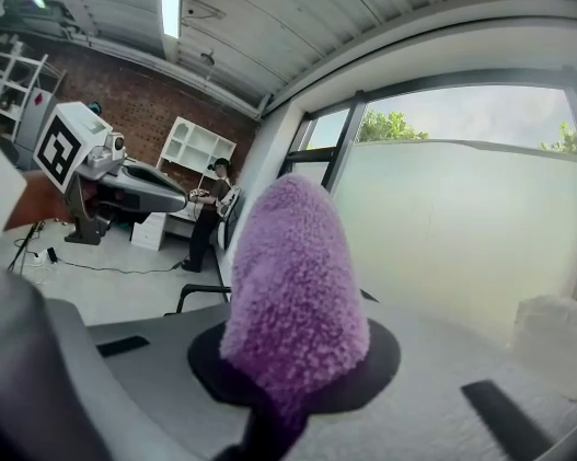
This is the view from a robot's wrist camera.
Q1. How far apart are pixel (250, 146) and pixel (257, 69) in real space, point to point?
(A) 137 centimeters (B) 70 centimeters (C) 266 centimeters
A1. (A) 137 centimeters

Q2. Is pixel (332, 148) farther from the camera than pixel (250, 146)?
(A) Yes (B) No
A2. (B) No

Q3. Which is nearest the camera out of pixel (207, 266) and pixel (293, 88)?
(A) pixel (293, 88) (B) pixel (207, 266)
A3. (A) pixel (293, 88)

